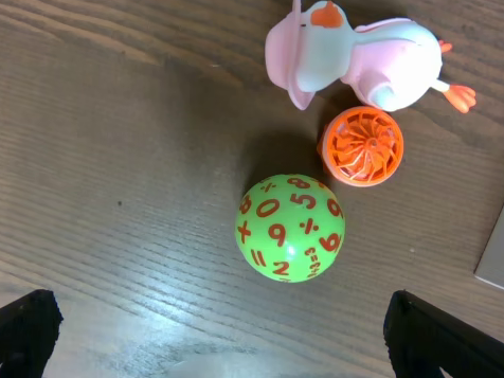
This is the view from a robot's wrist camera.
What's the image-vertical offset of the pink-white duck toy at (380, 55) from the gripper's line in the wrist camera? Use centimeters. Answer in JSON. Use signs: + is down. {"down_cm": -5.4}
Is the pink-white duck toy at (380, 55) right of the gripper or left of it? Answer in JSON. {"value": "right"}
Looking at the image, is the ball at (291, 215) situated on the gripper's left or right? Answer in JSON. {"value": "right"}
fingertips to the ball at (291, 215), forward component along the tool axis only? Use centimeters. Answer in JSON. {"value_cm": 8.7}
